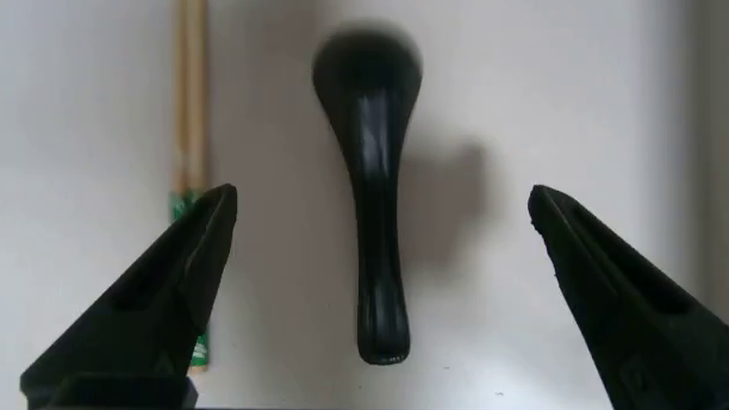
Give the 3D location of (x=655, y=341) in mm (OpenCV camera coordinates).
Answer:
(56, 26, 76)

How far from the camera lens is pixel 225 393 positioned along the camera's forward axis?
194 mm

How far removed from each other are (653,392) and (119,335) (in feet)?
0.336

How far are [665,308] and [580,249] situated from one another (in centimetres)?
2.1

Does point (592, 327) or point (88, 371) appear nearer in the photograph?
point (88, 371)

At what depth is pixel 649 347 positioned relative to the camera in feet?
0.255

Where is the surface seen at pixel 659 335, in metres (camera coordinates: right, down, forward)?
(0.056, 0.025, 0.075)

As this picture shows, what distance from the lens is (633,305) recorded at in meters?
0.082

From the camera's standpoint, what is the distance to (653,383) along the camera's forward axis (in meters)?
0.077

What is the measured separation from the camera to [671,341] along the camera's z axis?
73 millimetres

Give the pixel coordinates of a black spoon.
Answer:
(371, 73)

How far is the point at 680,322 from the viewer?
0.077 meters

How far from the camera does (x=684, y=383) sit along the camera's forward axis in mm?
70

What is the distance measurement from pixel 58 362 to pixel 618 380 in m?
0.111

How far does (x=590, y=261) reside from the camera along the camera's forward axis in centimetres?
9.6
